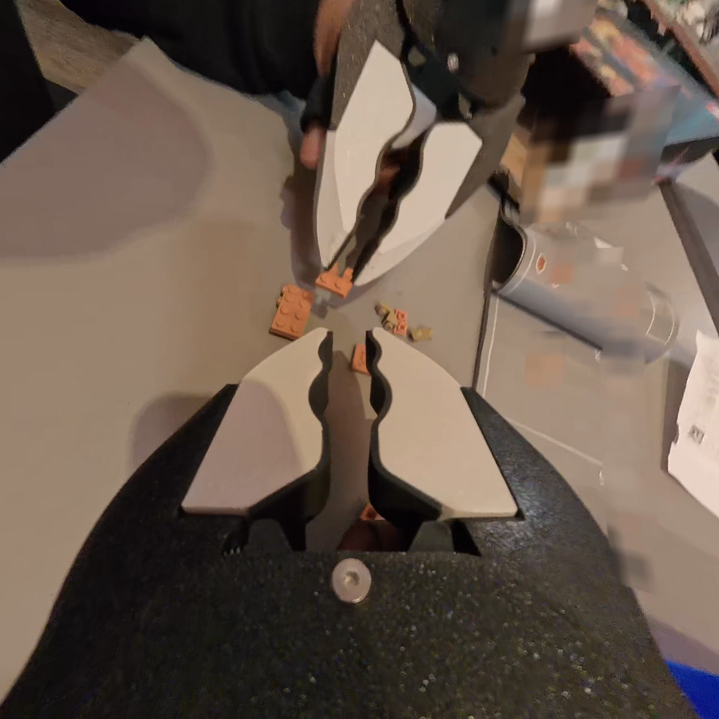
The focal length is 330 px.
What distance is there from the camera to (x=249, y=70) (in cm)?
22.9

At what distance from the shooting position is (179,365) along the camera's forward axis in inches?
5.96

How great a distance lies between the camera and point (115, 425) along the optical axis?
5.26 inches

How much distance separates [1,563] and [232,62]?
30.9cm

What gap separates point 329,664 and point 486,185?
13.80 inches

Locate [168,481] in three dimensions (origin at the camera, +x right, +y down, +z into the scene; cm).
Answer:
(-4.0, 2.5, 6.7)

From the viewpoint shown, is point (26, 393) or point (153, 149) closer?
point (26, 393)

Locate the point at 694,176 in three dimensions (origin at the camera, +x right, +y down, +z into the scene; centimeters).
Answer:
(50.5, -27.9, 50.8)

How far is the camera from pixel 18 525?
0.368ft

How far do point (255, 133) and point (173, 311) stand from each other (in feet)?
0.51

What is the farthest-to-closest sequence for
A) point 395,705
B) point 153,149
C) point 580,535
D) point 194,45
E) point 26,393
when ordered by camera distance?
point 194,45 → point 153,149 → point 26,393 → point 580,535 → point 395,705

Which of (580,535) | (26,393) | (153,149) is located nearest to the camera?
(580,535)

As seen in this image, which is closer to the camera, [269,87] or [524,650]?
[524,650]

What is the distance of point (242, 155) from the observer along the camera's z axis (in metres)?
0.22

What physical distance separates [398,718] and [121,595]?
0.04 meters

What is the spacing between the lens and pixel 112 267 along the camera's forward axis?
6.22 inches

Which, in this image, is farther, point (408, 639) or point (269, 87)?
point (269, 87)

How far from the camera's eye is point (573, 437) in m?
0.21

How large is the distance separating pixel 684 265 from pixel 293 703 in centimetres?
51.7

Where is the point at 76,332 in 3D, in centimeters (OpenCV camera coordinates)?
(-12.7, -1.2, 14.1)

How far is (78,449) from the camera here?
12.6 centimetres

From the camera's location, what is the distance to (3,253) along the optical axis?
143 millimetres

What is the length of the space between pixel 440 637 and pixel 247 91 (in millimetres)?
326
